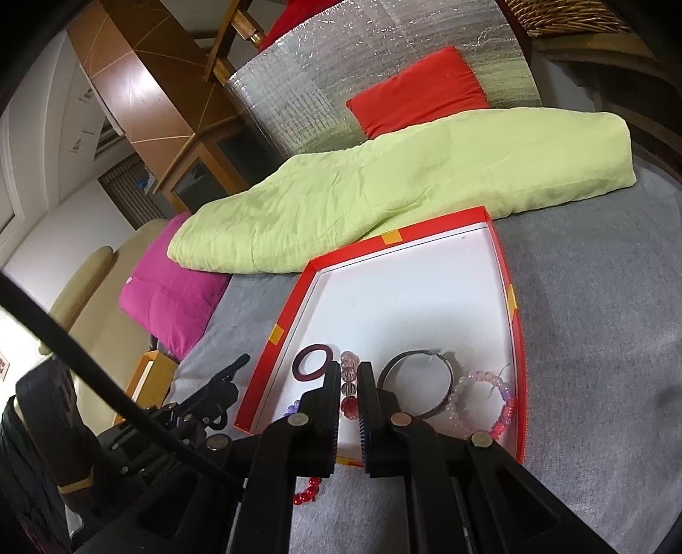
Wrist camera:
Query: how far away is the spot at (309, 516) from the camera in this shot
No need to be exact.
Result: In this image, the depth of the spot at (309, 516) is roughly 16cm.
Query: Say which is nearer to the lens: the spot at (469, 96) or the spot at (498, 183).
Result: Between the spot at (469, 96) and the spot at (498, 183), the one that comes first in depth is the spot at (498, 183).
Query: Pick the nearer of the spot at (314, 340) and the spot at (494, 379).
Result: Between the spot at (314, 340) and the spot at (494, 379), the one closer to the camera is the spot at (494, 379).
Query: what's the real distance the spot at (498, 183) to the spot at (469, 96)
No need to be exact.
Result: The actual distance between the spot at (498, 183) and the spot at (469, 96) is close to 51cm.
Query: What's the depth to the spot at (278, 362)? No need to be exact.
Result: Looking through the camera, the spot at (278, 362) is about 31cm away.
